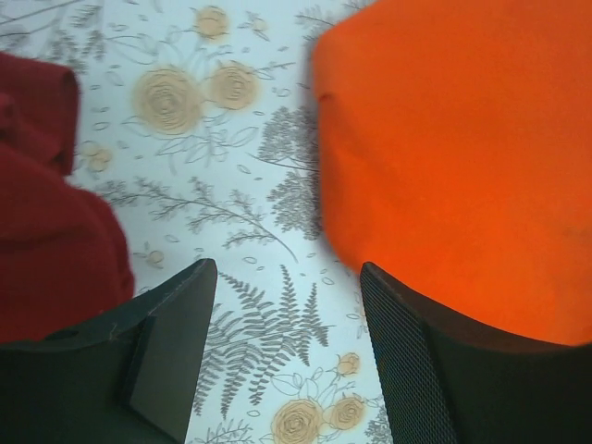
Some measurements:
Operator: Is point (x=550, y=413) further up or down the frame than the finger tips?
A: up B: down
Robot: B: down
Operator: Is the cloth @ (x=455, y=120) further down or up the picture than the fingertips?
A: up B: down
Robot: A: up
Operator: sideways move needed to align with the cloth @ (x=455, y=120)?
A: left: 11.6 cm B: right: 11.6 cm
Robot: B: right: 11.6 cm
